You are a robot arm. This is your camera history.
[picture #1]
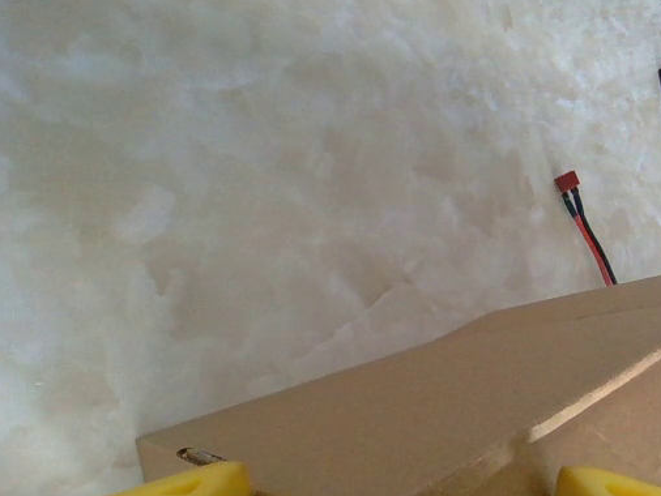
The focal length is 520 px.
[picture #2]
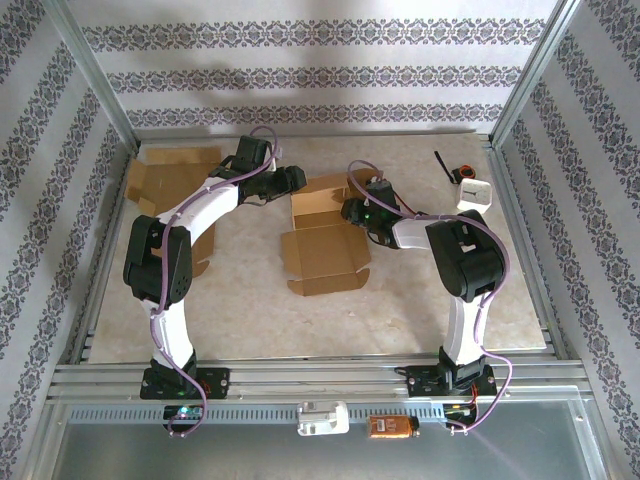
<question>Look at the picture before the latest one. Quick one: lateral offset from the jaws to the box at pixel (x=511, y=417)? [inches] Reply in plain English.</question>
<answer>Roughly 0.8 inches to the right for the box at pixel (x=511, y=417).</answer>
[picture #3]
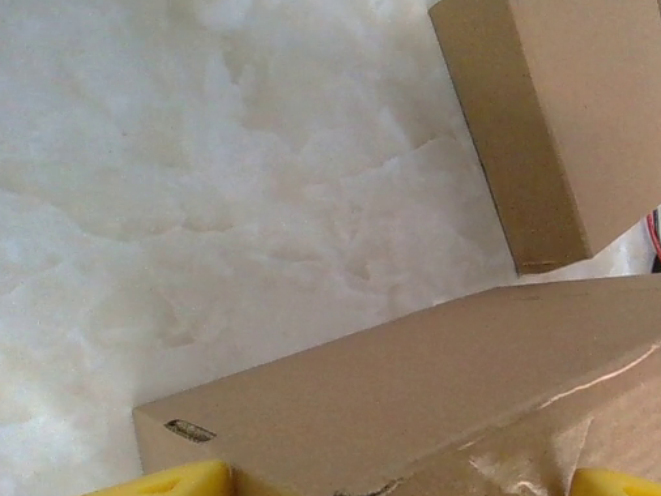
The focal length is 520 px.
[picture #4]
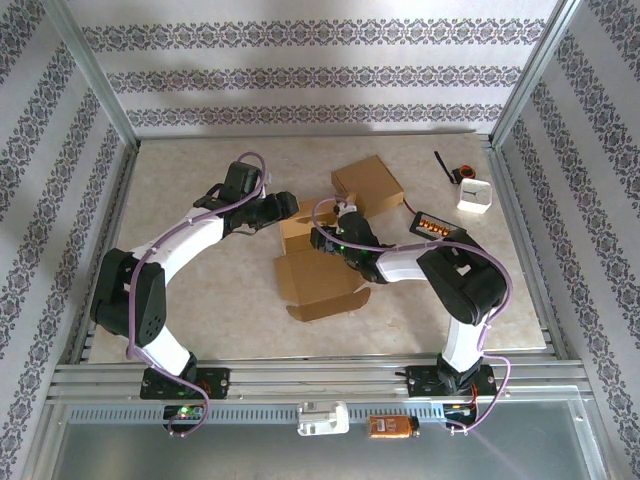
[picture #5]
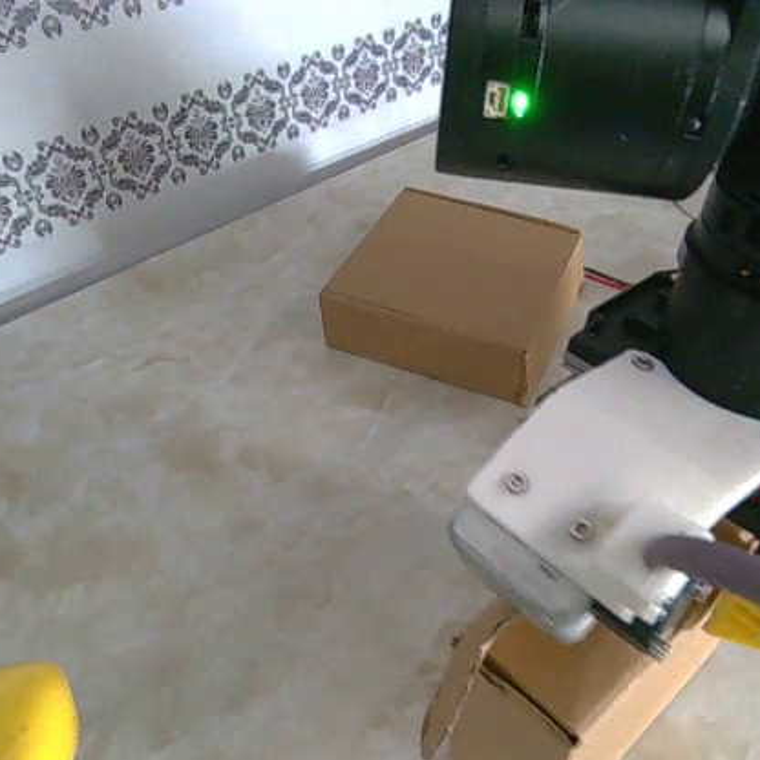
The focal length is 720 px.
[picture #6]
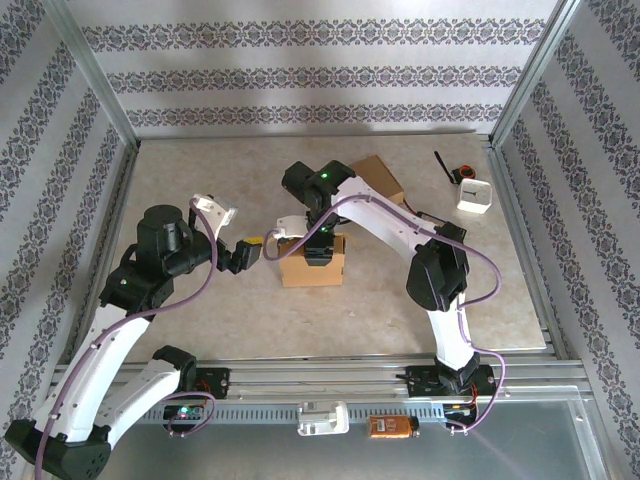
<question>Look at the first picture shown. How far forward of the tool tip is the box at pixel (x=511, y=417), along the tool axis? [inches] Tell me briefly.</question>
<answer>0.5 inches along the approach axis.</answer>
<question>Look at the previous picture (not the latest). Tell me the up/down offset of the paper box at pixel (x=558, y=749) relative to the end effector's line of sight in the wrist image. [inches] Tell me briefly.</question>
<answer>4.4 inches down.</answer>
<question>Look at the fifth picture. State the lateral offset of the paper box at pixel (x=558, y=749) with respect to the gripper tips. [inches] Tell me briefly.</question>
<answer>About 1.6 inches to the right.</answer>
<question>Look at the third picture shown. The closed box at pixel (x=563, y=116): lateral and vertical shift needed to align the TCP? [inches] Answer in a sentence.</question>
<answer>Slide 3.2 inches to the right and 1.7 inches up.</answer>
